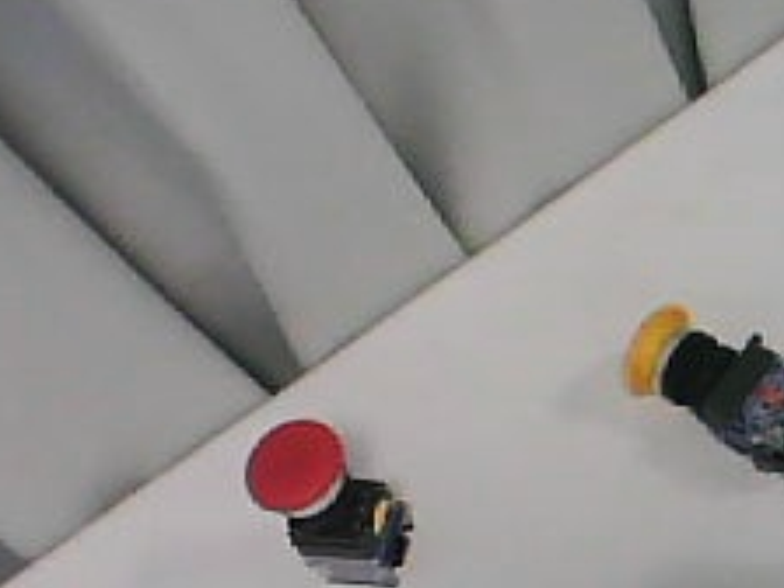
The estimated depth of the red button seen at (x=292, y=474) from the camera is 62.3 cm.
The red button seen at (x=292, y=474) is approximately 3.7 cm in width.
The range from the camera to the round yellow-capped push button seen at (x=649, y=344) is 65.1 cm.
